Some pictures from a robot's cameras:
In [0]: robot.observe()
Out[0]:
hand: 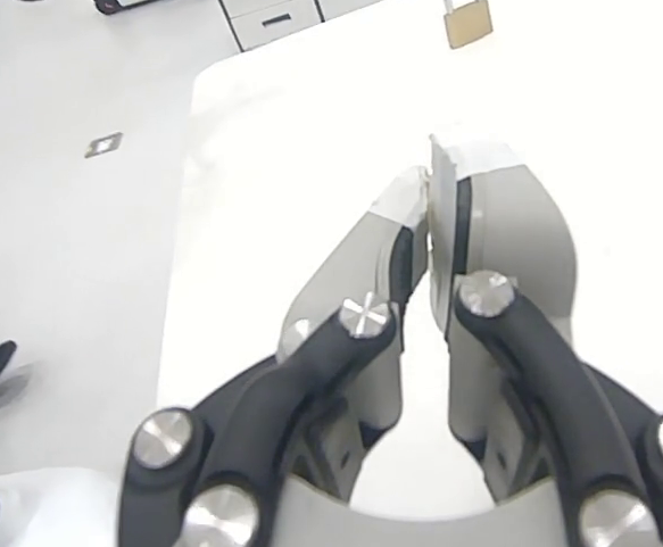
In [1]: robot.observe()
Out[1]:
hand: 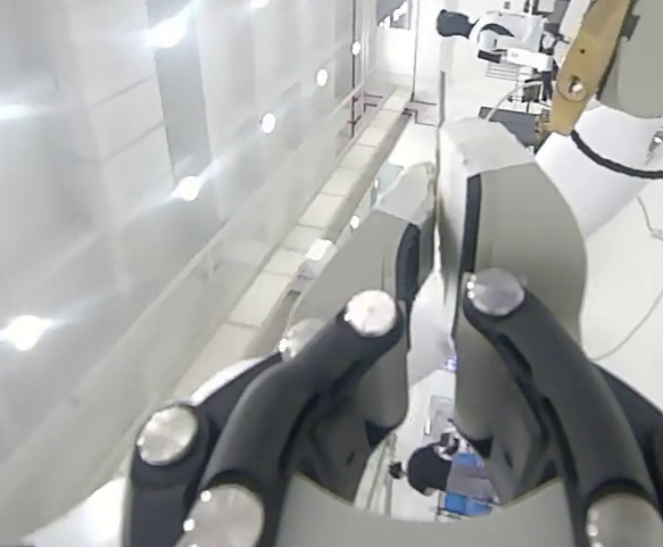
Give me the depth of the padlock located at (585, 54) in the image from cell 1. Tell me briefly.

Maybe 0.175 meters.

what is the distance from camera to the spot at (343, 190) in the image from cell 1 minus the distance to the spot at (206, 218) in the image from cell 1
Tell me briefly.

Approximately 0.889 meters.

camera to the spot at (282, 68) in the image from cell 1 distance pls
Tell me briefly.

The depth is 5.235 meters.

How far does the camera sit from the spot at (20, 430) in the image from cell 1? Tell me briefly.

Approximately 3.927 meters.

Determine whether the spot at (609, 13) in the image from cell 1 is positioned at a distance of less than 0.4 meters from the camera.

yes

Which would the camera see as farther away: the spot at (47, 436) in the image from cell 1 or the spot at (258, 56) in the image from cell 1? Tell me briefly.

The spot at (258, 56) in the image from cell 1, by depth.

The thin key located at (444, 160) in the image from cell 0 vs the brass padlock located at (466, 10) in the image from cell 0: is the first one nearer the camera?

yes

